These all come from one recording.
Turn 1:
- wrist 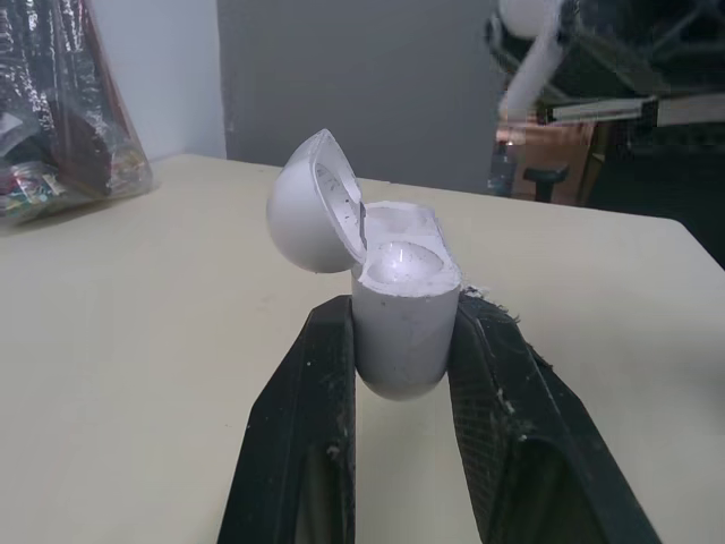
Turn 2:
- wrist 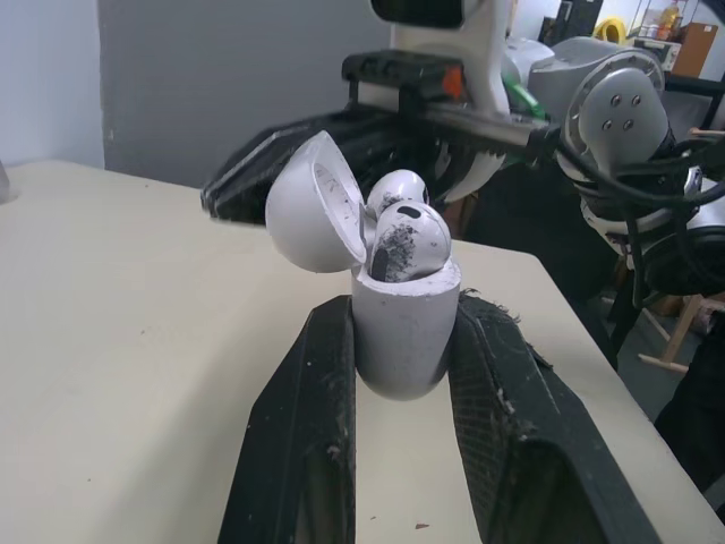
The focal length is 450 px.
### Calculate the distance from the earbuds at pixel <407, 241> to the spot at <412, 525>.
around 17.3 centimetres

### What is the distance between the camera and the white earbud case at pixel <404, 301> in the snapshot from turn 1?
around 7.5 centimetres

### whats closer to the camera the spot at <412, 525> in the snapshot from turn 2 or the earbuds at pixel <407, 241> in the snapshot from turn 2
the earbuds at pixel <407, 241> in the snapshot from turn 2

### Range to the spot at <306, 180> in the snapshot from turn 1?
around 7.9 centimetres

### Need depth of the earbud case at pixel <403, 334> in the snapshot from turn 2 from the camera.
around 7.9 centimetres

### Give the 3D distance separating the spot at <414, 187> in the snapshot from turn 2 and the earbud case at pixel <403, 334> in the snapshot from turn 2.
around 3.2 centimetres

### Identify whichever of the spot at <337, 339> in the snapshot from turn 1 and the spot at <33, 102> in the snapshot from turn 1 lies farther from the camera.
the spot at <33, 102> in the snapshot from turn 1

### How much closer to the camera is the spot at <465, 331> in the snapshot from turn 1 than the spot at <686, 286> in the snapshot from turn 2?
20.1 centimetres

